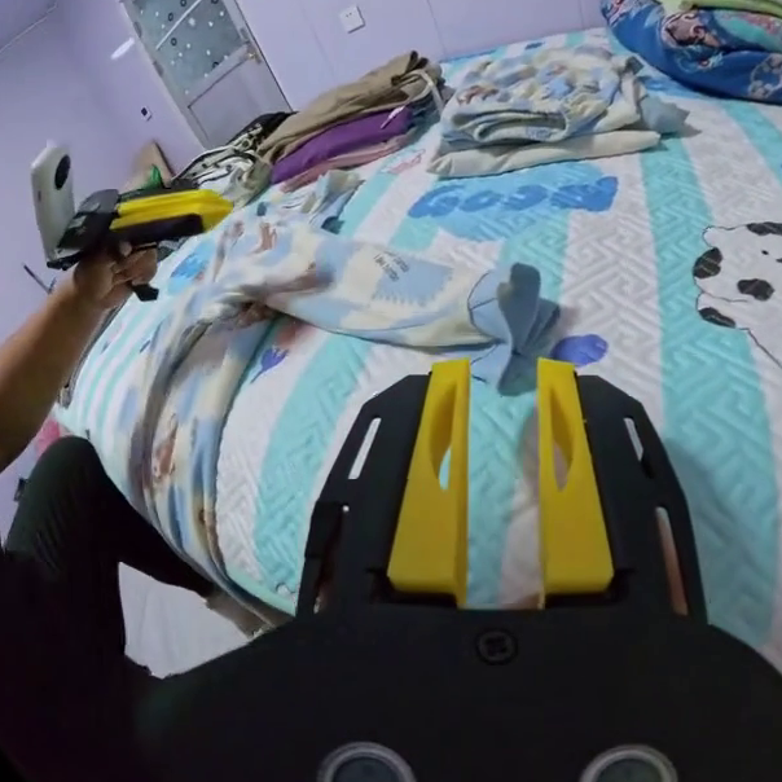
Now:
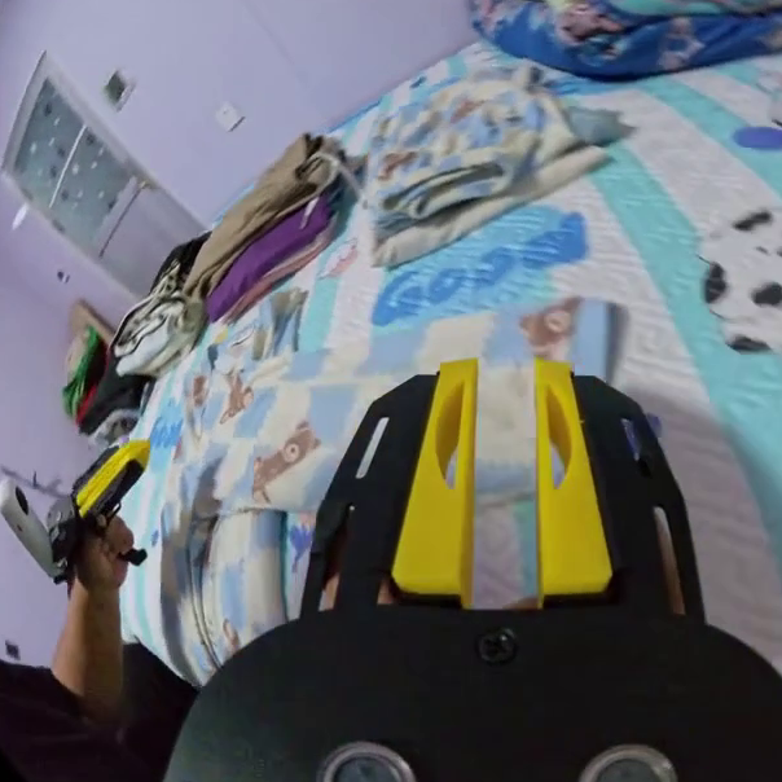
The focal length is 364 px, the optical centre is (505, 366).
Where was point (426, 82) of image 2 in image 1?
[541, 46]
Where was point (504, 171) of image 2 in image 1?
[565, 125]
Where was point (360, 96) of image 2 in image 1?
[478, 40]
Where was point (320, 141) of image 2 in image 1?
[424, 62]
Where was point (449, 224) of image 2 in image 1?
[505, 156]
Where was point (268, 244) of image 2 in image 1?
[346, 131]
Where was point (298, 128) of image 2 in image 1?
[410, 46]
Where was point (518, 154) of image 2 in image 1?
[582, 115]
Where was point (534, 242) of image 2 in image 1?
[567, 189]
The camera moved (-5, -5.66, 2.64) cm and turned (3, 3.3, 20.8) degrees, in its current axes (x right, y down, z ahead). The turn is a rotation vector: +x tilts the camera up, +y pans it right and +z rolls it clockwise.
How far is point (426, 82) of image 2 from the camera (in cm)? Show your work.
Match in image 1: (541, 46)
Lens distortion: too large to triangulate
Depth ≈ 91.3 cm
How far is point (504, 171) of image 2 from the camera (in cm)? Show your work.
Match in image 1: (565, 125)
Lens distortion: too large to triangulate
Depth ≈ 35.2 cm
